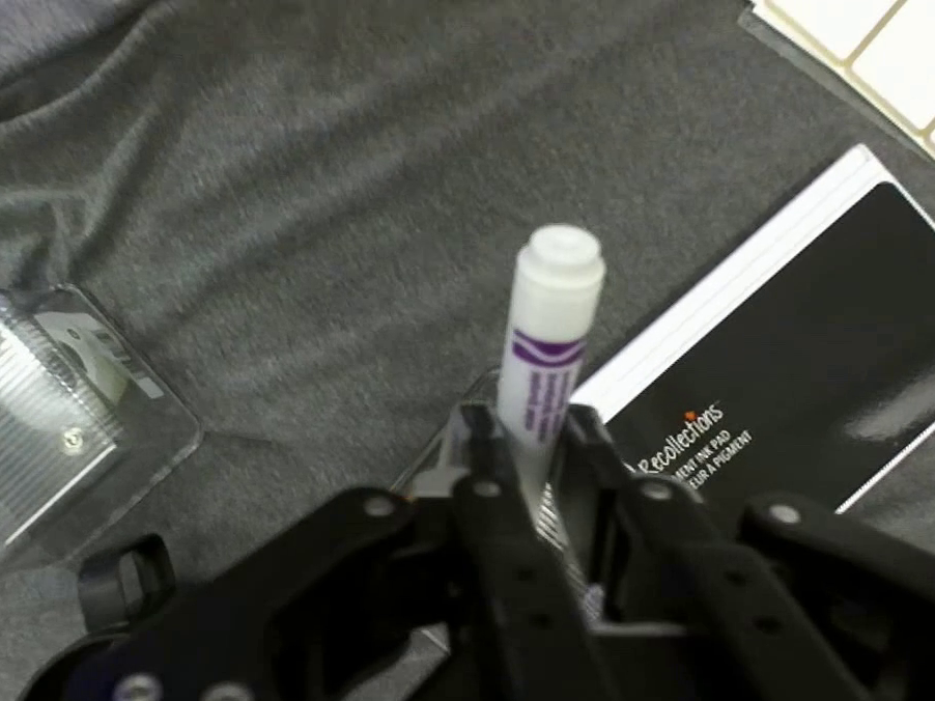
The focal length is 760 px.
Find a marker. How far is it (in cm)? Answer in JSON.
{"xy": [559, 260], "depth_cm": 12.8}
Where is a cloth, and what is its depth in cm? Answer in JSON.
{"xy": [283, 167], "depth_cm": 36.9}
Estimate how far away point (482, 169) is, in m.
0.371
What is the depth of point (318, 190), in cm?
37.0
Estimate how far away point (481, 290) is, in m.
0.370
